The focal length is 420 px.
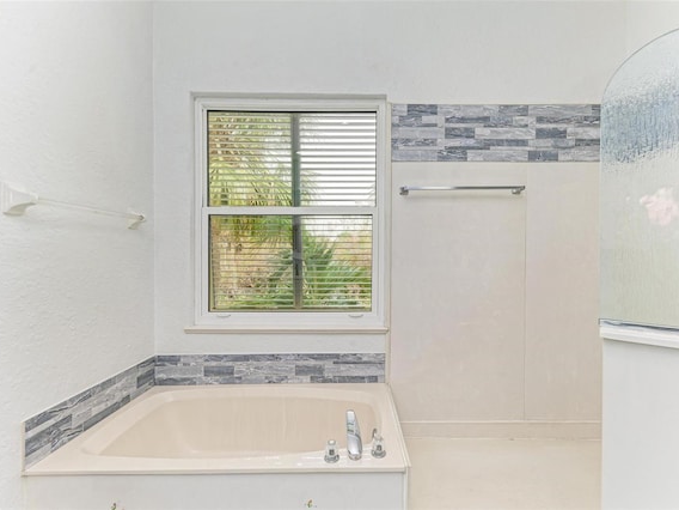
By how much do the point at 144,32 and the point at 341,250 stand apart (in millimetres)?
1389

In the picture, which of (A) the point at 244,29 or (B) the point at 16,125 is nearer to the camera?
(B) the point at 16,125

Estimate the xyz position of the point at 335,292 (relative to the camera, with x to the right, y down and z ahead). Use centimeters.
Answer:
(-2, 20, 223)

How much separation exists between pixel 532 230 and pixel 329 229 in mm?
1032

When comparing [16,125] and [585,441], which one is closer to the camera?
[16,125]

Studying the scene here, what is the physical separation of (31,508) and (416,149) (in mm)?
2004

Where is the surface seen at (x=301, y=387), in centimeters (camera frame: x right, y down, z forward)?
(-18, 65, 209)

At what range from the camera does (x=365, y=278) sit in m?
2.23

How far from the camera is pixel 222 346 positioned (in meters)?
2.16

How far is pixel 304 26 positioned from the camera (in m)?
2.11

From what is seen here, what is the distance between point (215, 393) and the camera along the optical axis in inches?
81.1

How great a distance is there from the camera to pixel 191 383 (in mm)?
2146

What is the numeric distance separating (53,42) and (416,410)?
2.09 m

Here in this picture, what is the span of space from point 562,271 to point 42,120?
2235 mm

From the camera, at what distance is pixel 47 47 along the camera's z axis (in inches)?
53.7

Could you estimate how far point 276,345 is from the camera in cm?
215

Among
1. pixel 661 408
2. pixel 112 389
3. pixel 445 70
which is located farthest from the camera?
pixel 445 70

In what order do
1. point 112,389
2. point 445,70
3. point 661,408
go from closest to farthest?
point 661,408 → point 112,389 → point 445,70

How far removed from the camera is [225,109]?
7.27ft

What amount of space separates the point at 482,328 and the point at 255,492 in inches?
51.9

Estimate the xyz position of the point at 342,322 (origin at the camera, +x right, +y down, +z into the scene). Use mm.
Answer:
(18, 349, 2194)

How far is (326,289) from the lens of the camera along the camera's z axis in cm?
224
